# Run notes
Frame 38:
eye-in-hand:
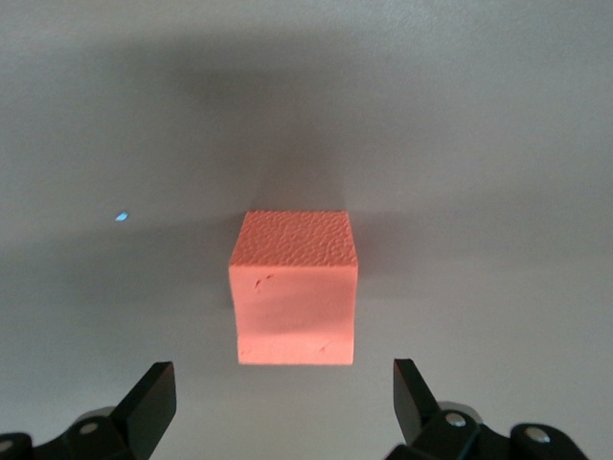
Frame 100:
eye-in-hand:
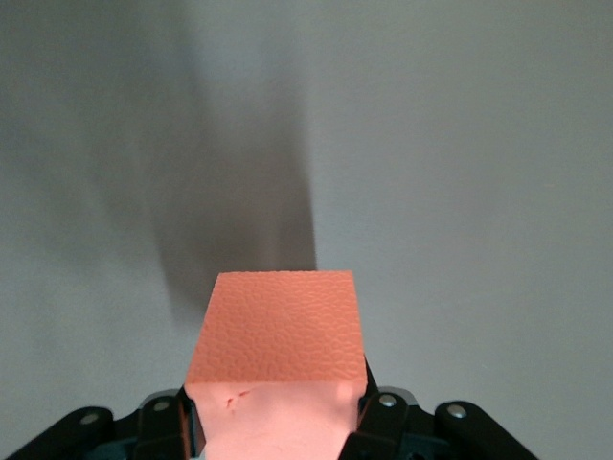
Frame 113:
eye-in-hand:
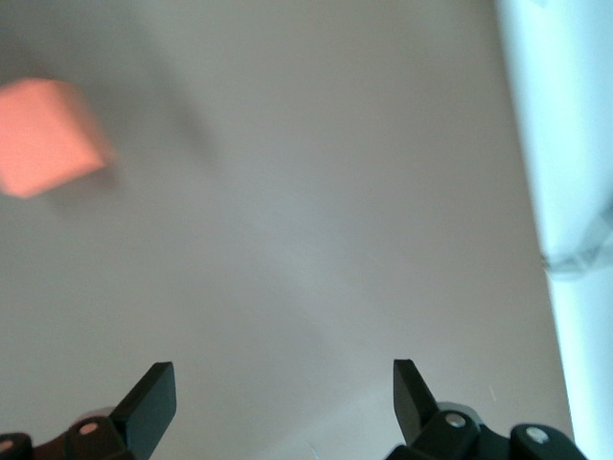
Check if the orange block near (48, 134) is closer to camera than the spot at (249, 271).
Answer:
yep
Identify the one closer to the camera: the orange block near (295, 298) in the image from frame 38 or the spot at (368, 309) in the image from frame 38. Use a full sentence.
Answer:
When the orange block near (295, 298) in the image from frame 38 and the spot at (368, 309) in the image from frame 38 are compared by distance to the camera, the closer is the orange block near (295, 298) in the image from frame 38.
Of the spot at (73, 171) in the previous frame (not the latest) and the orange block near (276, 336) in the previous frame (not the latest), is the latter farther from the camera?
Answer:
nope
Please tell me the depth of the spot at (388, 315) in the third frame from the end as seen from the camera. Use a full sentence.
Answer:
The spot at (388, 315) in the third frame from the end has a depth from the camera of 264 mm.
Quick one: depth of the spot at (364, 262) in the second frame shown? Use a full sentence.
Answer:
The camera sees the spot at (364, 262) in the second frame shown at a depth of 218 mm.
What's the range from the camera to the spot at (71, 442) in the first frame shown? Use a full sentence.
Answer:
The camera is separated from the spot at (71, 442) in the first frame shown by 97 mm.
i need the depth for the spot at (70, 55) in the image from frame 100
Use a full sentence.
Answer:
The distance between the lens and the spot at (70, 55) in the image from frame 100 is 149 mm.
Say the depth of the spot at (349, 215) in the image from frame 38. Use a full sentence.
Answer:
The camera depth at the spot at (349, 215) in the image from frame 38 is 227 mm.
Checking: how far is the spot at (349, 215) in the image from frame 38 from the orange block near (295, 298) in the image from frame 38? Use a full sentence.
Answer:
Between the spot at (349, 215) in the image from frame 38 and the orange block near (295, 298) in the image from frame 38, the distance is 69 mm.
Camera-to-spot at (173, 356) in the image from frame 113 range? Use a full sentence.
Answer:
The depth of the spot at (173, 356) in the image from frame 113 is 398 mm.
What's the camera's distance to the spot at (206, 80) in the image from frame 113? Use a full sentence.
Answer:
The distance between the lens and the spot at (206, 80) in the image from frame 113 is 322 mm.
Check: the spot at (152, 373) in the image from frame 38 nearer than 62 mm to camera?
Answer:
nope
